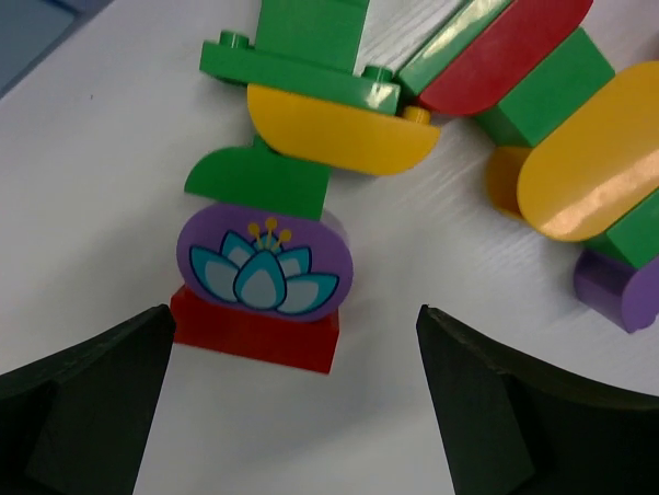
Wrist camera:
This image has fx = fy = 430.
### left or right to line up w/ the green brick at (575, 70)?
right

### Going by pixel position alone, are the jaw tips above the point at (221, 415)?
yes

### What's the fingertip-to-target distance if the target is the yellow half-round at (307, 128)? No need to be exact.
about 6 centimeters

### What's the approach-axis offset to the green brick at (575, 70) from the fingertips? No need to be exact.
about 5 centimeters

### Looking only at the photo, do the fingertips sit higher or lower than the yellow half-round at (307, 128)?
lower

